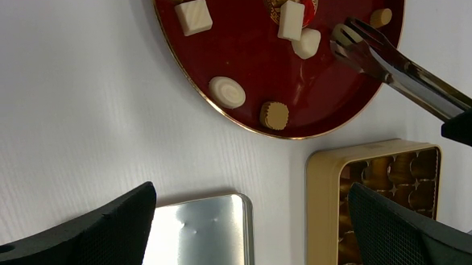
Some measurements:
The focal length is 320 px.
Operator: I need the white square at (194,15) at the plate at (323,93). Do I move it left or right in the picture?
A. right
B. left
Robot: A. right
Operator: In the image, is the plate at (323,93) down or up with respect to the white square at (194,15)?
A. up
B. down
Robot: B. down
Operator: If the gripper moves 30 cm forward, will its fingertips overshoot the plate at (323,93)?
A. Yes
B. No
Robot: A. Yes
